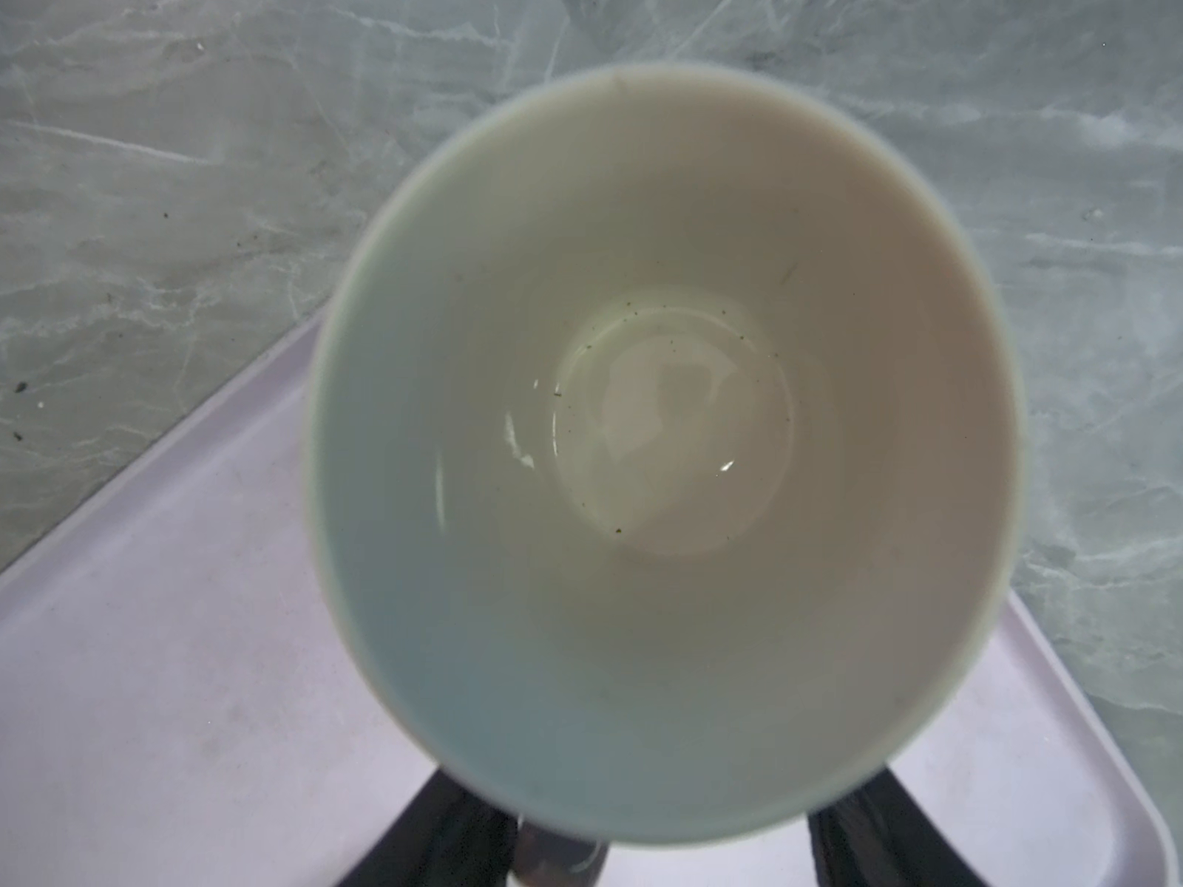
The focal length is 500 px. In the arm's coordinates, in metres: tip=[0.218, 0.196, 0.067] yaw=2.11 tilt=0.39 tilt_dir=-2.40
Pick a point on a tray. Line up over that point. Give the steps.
Tray: at (189, 746)
Going straight down, the gripper lands at: (672, 591)
Gap right in the image ~ -0.153 m
Gap up in the image ~ -0.049 m
Image right, in the arm's axes = (cos(yaw), sin(yaw)) = (cos(2.11), sin(2.11)) = (-0.513, 0.858)
Image up, in the arm's axes = (-sin(yaw), cos(yaw)) = (-0.858, -0.513)
Move = gap right * image right + gap up * image up = -0.153 * (-0.513, 0.858) + (-0.049) * (-0.858, -0.513) = (0.121, -0.106) m
Goal = tip + move = (0.218, 0.196) + (0.121, -0.106) = (0.339, 0.090) m
Length of the move = sqrt(0.121**2 + (-0.106)**2) = 0.161 m
Lined up before moving (within 0.02 m)? 0.161 >= 0.02, so no
